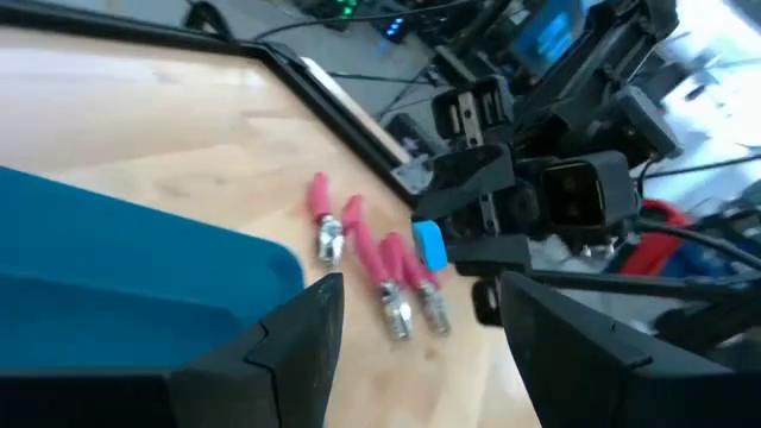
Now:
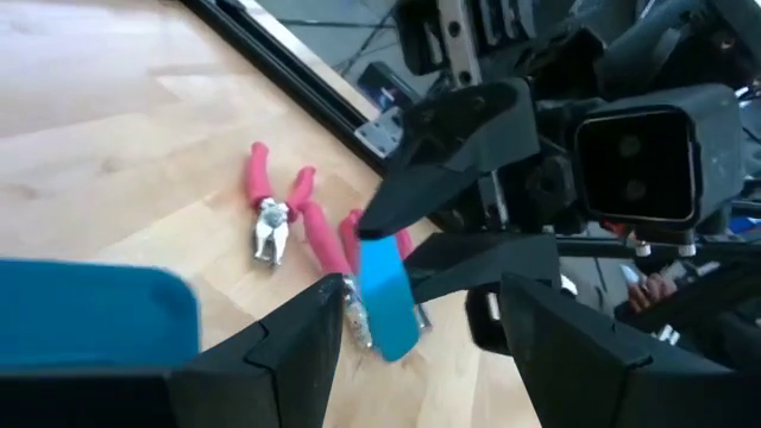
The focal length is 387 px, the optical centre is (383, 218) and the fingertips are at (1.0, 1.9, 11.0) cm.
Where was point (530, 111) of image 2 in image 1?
[510, 160]
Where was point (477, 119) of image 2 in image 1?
[478, 164]
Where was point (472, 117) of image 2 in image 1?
[476, 163]
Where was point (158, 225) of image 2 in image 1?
[254, 225]
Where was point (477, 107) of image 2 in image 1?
[479, 158]
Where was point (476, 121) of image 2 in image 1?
[478, 166]
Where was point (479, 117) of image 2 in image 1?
[480, 163]
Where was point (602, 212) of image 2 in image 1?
[556, 224]
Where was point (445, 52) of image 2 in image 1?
[462, 126]
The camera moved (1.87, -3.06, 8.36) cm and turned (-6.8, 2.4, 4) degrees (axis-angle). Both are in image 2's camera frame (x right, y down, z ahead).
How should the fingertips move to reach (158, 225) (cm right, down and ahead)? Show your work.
Match in image 1: (254, 225)
Lens distortion: small
Without the rotation = (254, 225) rotated by (6.8, -2.4, -4) degrees = (234, 188)
Parallax in x = 234 − 158 = 76 px
Pixels from centre = 234 − 383 = -149 px
Depth = (focal length × move right − pixels from centre × move ahead) / parallax = (387 × 1.87 − (-149) × 8.36) / 76 = (723.69 − (-1245.64)) / 76 = 1969.33 / 76 = 25.9 cm
Right of the camera = (x − centre x) × depth / focal length = (158 − 383) × 25.9 / 387 = -15.1 cm
Down from the camera = (y − centre y) × depth / focal length = (225 − 218) × 25.9 / 387 = 0.5 cm
From the fingertips = (right, down, depth) − fingertips = (-15.1, 0.5, 25.9) − (1.0, 1.9, 11.0) = (-16.1, -1.4, 14.9) cm
Between the fingers? no
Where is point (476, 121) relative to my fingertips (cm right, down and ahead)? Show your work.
Match in image 1: (478, 166)
Lens distortion: too large to triangulate
Estimated depth ≈ 14.6 cm
Right of the camera = (x − centre x) × depth / focal length = (476 − 383) × 14.6 / 387 = 3.5 cm
Down from the camera = (y − centre y) × depth / focal length = (121 − 218) × 14.6 / 387 = -3.7 cm
From the fingertips = (right, down, depth) − fingertips = (3.5, -3.7, 14.6) − (1.0, 1.9, 11.0) = (2.5, -5.6, 3.6) cm
Between the fingers? no
